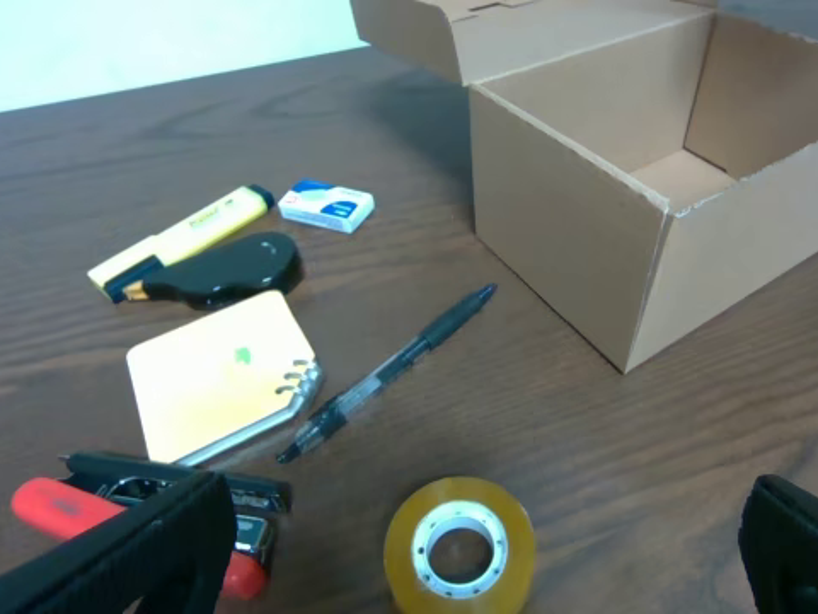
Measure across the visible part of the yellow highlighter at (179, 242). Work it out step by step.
Real span ≈ 11.5 cm
Edge pixels: (99, 288), (268, 192)
Span in pixels = √((268 − 99)² + (288 − 192)²) = 194 px
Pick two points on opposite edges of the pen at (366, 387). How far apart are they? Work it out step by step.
Real span ≈ 14.3 cm
Edge pixels: (278, 461), (489, 285)
Span in pixels = √((489 − 278)² + (461 − 285)²) = 275 px
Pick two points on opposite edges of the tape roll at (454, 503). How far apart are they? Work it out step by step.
Real span ≈ 5.4 cm
Edge pixels: (385, 545), (534, 545)
Span in pixels = 534 − 385 = 149 px
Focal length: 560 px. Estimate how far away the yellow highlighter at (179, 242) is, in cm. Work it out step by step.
Distance = focal length × real span ÷ span in pixels = 560 × 11.5 ÷ 194 = 33.2 cm
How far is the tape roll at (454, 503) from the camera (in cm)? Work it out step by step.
Distance = focal length × real span ÷ span in pixels = 560 × 5.4 ÷ 149 = 20.3 cm
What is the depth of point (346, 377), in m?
0.278
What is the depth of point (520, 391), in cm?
27.1
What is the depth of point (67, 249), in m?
0.352
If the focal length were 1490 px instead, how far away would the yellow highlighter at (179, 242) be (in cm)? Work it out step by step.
Distance = focal length × real span ÷ span in pixels = 1490 × 11.5 ÷ 194 = 88.3 cm
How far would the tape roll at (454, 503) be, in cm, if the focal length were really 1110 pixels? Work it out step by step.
Distance = focal length × real span ÷ span in pixels = 1110 × 5.4 ÷ 149 = 40.2 cm
